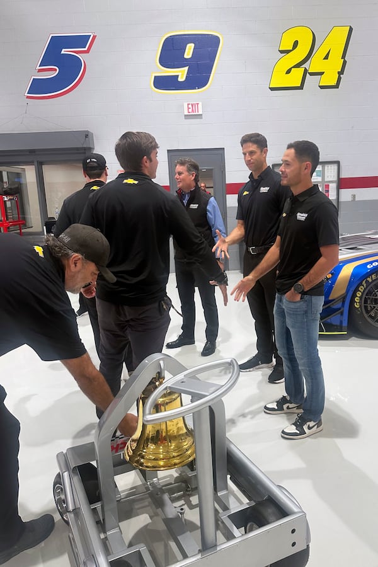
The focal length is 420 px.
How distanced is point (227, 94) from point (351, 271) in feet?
16.2

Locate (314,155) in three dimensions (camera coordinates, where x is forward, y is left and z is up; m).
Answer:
(2.31, -0.69, 0.71)

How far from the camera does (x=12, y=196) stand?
26.0 feet

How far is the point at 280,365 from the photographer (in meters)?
3.29

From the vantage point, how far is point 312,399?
8.21 feet

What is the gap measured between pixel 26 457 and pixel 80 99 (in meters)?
6.50

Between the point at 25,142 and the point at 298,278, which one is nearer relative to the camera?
the point at 298,278

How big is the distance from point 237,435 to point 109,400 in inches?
50.9

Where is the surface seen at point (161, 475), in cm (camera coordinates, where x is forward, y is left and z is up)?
(225, 15, -102)

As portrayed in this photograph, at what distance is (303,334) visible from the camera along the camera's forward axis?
2406 millimetres

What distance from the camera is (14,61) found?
7.20 m

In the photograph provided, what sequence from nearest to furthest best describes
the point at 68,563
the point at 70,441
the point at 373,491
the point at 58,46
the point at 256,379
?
1. the point at 68,563
2. the point at 373,491
3. the point at 70,441
4. the point at 256,379
5. the point at 58,46

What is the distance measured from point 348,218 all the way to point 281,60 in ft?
10.3

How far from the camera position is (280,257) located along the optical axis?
2518 millimetres

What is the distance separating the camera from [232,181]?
7.81 m

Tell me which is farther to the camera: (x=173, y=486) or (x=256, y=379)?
(x=256, y=379)

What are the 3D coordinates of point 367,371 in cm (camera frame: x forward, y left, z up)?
(340, -144, -71)

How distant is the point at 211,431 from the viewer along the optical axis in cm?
173

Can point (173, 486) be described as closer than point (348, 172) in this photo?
Yes

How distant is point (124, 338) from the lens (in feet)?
8.00

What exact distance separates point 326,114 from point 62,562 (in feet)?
25.5

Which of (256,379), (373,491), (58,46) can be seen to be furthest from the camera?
(58,46)

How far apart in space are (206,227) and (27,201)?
17.1ft
